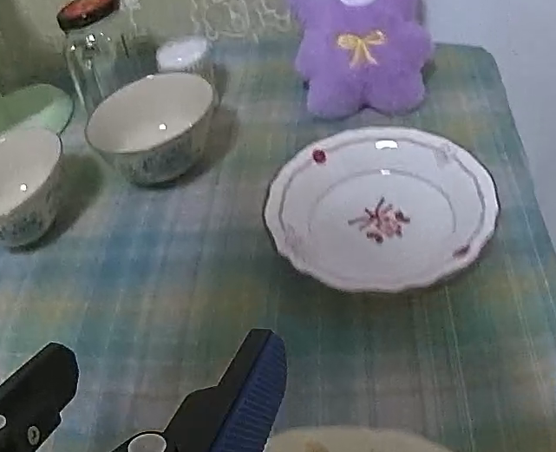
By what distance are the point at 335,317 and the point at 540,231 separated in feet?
0.58

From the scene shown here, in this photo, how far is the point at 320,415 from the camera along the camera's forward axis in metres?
0.32

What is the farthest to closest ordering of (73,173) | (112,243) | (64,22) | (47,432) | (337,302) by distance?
(73,173) > (64,22) > (112,243) > (337,302) > (47,432)

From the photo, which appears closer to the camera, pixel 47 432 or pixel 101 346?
pixel 47 432

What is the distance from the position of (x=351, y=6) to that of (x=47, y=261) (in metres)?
0.37

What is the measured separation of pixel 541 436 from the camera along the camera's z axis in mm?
278

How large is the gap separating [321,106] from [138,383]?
0.31m

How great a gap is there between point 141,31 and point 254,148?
0.893 feet

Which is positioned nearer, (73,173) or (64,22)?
(64,22)

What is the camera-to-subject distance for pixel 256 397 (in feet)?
0.34

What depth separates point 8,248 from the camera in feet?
1.60

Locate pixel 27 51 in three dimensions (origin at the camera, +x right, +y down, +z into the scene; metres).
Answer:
(-0.378, -0.238, 0.689)

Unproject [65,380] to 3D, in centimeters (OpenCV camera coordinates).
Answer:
(-6.9, 4.7, 15.5)

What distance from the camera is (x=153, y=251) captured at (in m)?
0.45

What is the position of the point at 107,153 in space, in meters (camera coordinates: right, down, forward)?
(-0.149, -0.059, 0.439)

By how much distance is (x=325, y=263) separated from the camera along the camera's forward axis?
0.39 m

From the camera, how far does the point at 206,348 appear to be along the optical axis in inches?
14.71

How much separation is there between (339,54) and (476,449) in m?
0.37

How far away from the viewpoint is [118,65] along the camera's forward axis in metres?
0.54

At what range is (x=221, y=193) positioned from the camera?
0.48 m

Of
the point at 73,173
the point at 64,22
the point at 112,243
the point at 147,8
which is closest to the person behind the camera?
the point at 112,243

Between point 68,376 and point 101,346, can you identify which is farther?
point 101,346

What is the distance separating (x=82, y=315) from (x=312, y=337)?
19.2 cm
